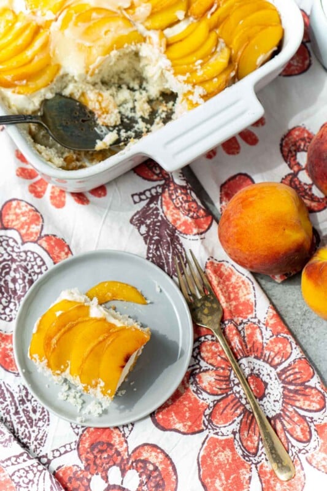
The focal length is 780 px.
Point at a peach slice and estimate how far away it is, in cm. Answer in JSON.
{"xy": [119, 356], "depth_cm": 58.4}
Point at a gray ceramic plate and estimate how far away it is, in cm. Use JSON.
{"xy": [153, 315], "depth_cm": 64.3}
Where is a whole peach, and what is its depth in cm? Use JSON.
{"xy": [266, 229], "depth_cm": 59.9}
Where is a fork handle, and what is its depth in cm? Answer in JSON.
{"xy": [262, 421], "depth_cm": 62.0}
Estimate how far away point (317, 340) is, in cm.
64.8
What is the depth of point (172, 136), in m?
0.59
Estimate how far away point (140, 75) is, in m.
0.65
